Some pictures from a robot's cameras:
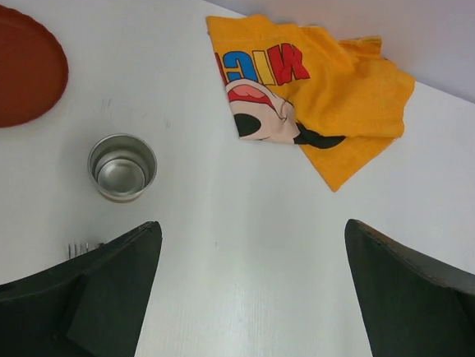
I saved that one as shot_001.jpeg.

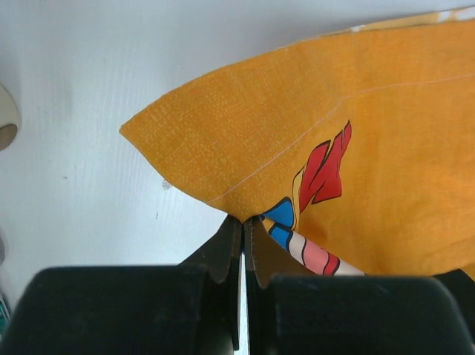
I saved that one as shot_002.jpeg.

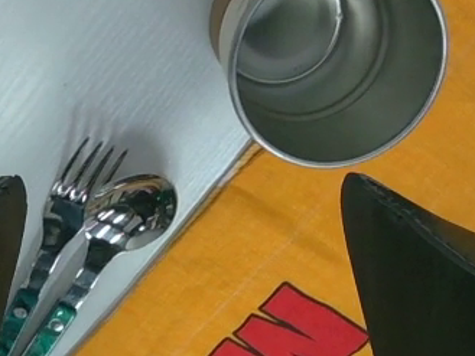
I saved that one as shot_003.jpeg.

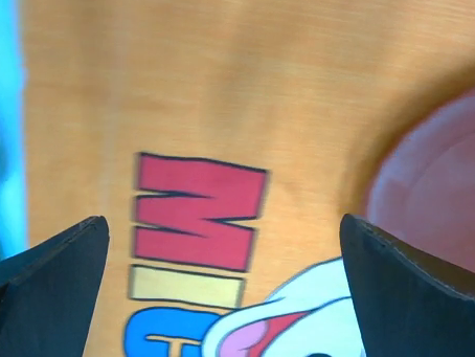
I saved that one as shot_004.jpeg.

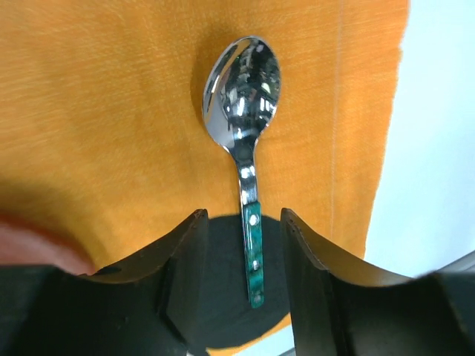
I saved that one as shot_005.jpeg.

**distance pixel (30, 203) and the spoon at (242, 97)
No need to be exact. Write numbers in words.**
Eleven centimetres.

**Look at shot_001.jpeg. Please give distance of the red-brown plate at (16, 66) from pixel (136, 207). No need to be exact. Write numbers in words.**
Twenty-five centimetres.

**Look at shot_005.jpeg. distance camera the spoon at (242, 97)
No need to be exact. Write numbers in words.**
Fourteen centimetres.

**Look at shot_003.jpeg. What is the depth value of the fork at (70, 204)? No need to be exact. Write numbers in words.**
Twenty-eight centimetres.

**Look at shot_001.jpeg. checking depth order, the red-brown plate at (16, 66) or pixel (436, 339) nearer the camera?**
Pixel (436, 339).

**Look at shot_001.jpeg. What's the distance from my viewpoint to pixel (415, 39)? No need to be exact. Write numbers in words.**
Sixty-three centimetres.

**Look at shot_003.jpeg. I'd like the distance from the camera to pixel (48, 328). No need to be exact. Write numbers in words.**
Thirty-one centimetres.

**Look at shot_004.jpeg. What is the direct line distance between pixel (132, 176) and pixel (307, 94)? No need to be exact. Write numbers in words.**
Eleven centimetres.

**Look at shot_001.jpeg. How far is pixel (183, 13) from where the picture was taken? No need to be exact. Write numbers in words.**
Fifty-six centimetres.

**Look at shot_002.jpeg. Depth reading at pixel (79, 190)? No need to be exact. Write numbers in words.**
Twenty-five centimetres.

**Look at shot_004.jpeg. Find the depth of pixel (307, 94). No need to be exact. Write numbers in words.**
Twenty-one centimetres.

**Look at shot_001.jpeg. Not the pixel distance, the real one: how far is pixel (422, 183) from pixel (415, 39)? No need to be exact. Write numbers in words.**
Twenty-nine centimetres.

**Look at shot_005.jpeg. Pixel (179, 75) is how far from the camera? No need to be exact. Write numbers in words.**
Thirteen centimetres.

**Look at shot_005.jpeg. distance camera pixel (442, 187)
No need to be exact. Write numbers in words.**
Twenty-eight centimetres.

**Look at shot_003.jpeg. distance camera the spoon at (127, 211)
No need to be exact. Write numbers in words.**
Twenty-seven centimetres.

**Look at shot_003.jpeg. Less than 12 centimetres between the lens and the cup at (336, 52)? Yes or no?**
No.

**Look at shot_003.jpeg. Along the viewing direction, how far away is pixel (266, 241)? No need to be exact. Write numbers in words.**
Thirty-one centimetres.

